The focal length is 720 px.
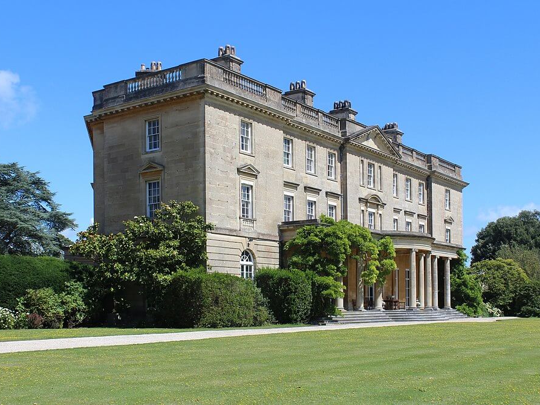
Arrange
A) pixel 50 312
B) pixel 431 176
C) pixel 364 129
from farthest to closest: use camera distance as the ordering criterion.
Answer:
pixel 431 176 → pixel 364 129 → pixel 50 312

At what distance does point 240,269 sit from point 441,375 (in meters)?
20.8

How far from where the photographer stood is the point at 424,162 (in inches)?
2068

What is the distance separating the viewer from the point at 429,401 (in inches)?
400

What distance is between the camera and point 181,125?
3244cm

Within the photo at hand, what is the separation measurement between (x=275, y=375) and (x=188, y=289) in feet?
54.2

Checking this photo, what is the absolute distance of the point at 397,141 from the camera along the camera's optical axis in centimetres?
5186

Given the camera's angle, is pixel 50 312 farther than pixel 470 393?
Yes

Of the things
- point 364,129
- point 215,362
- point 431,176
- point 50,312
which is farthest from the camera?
point 431,176

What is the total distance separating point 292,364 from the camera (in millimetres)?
14362

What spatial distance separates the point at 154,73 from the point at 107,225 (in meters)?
7.71

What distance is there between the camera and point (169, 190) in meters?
32.7

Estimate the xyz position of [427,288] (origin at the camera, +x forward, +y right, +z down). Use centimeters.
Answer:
(4338, 956, 522)

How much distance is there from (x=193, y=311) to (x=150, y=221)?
18.0 ft

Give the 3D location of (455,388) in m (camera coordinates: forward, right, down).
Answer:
(11.31, 2.93, 2.95)

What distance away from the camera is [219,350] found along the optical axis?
1729cm

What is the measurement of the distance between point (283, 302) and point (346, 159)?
12187 millimetres

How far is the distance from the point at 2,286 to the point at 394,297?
979 inches

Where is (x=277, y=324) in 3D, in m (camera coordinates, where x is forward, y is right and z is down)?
(31.55, 0.32, 5.35)

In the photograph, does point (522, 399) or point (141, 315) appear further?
point (141, 315)

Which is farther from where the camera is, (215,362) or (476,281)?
(476,281)

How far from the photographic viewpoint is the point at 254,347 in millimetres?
18384

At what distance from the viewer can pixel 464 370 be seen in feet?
44.9
